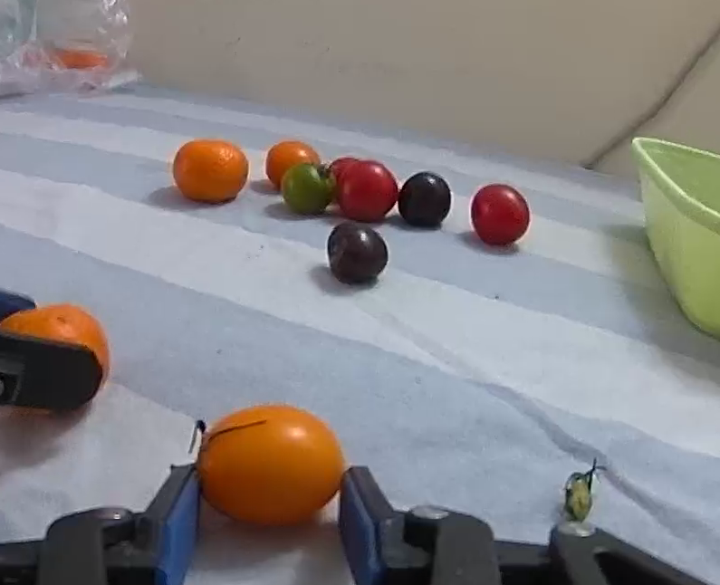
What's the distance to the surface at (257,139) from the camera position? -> Approx. 0.458 metres.
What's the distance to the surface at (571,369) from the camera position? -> Approx. 0.230 metres.
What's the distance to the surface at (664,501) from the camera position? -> Approx. 0.174 metres.
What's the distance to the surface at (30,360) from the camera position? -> Approx. 0.147 metres.
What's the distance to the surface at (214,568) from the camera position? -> Approx. 0.136 metres.
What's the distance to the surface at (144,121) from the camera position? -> Approx. 0.484 metres.
